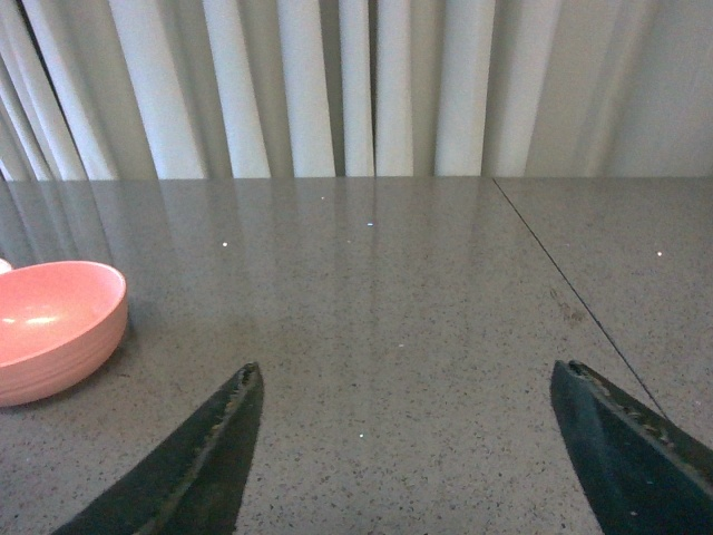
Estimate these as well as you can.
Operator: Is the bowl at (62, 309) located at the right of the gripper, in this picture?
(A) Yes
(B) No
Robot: B
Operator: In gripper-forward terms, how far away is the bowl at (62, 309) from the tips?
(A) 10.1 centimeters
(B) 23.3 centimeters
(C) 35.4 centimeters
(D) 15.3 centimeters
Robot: B
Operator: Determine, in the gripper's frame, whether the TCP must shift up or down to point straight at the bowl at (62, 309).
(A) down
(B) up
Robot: A
